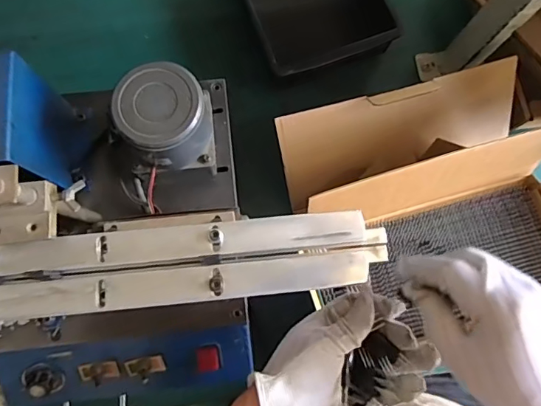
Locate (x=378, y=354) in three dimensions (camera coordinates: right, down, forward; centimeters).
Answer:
(8.7, 12.0, 41.4)

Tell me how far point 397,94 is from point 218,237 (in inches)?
12.95

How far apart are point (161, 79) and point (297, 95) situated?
0.373 metres

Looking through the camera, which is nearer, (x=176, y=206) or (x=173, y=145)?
(x=173, y=145)

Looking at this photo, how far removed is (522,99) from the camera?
2.205 ft

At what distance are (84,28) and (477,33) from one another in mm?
610

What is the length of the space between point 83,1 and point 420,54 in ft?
1.866

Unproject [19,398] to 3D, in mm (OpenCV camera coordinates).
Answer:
(-255, 192, 507)

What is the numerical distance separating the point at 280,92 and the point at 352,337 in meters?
0.434

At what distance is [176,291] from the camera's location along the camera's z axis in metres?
0.362

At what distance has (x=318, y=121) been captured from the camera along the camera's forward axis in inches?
23.07

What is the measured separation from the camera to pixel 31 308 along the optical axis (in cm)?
35.4

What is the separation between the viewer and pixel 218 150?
505 millimetres

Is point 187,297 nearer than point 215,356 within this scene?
Yes

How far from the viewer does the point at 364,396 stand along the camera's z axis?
0.405 metres

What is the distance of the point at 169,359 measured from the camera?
509 millimetres

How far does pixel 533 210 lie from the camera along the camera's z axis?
67.2cm

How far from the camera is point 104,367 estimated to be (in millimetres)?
502

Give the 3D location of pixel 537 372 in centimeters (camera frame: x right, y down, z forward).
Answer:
(16.2, 9.9, 31.2)

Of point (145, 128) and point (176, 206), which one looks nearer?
point (145, 128)
